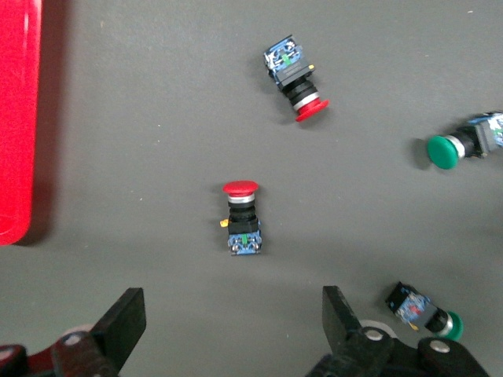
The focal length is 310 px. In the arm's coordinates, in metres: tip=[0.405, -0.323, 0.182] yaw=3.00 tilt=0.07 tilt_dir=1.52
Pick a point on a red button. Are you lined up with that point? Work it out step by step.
Red button: at (241, 216)
Where the gripper would land: (243, 226)
Offset right in the image ≈ -0.001 m
Offset up in the image ≈ 0.011 m
Image right, in the arm's axes = (cos(yaw), sin(yaw)) = (cos(3.00), sin(3.00)) = (-0.990, 0.141)
Image up, in the arm's axes = (-sin(yaw), cos(yaw)) = (-0.141, -0.990)
Move = offset right · image right + offset up · image up = -0.001 · (-0.990, 0.141) + 0.011 · (-0.141, -0.990) = (-0.001, -0.011) m
Target = tip + move = (0.405, -0.323) + (-0.001, -0.011) = (0.404, -0.334) m
Length of the move = √((-0.001)² + (-0.011)²) = 0.011 m
Lined up (within 0.02 m)? 0.011 < 0.02, so yes
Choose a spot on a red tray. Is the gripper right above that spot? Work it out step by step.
Red tray: at (16, 118)
Where the gripper would land: (243, 226)
Offset right in the image ≈ -0.241 m
Offset up in the image ≈ 0.119 m
Image right, in the arm's axes = (cos(yaw), sin(yaw)) = (cos(3.00), sin(3.00)) = (-0.990, 0.141)
Image up, in the arm's axes = (-sin(yaw), cos(yaw)) = (-0.141, -0.990)
Move = offset right · image right + offset up · image up = -0.241 · (-0.990, 0.141) + 0.119 · (-0.141, -0.990) = (0.222, -0.152) m
Target = tip + move = (0.405, -0.323) + (0.222, -0.152) = (0.627, -0.475) m
Length of the move = √(0.222² + (-0.152)²) = 0.269 m
Lined up (within 0.02 m)? 0.269 ≥ 0.02, so no
